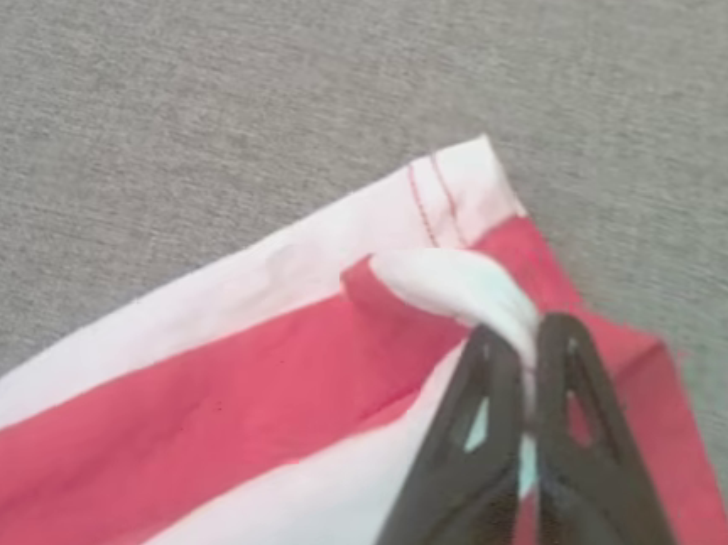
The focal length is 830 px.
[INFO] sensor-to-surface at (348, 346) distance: 6.2 inches
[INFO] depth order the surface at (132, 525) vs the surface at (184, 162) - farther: the surface at (184, 162)
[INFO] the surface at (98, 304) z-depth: 7.0 inches
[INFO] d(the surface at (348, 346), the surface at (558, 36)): 3.2 inches
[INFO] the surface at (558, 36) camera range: 6.9 inches
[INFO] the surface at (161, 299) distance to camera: 6.7 inches
